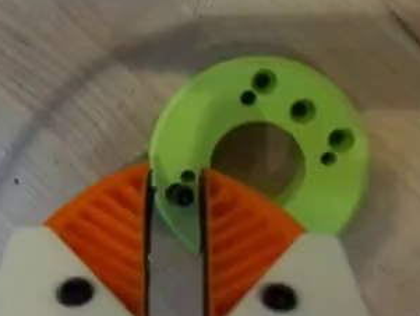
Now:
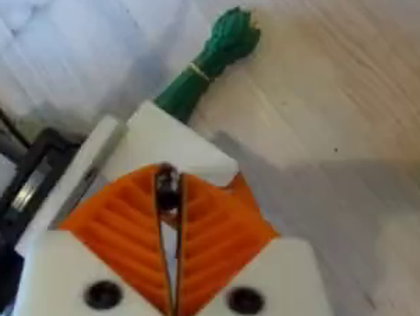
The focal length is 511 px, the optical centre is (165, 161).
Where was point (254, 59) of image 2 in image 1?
out of view
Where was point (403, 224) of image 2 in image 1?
hidden
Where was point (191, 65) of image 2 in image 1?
out of view
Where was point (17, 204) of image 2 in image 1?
out of view
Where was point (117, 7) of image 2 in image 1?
out of view
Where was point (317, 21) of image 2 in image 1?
out of view
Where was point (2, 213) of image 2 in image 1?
out of view
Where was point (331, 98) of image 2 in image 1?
out of view
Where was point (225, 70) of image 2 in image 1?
out of view
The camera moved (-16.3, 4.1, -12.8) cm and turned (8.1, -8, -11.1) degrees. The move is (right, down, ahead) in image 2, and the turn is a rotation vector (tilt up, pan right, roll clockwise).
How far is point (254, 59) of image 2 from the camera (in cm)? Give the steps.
In image 1: out of view, so can't triangulate
Depth ≈ 38.4 cm
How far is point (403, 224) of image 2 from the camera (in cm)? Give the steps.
In image 1: hidden, so can't triangulate
Depth ≈ 35.9 cm
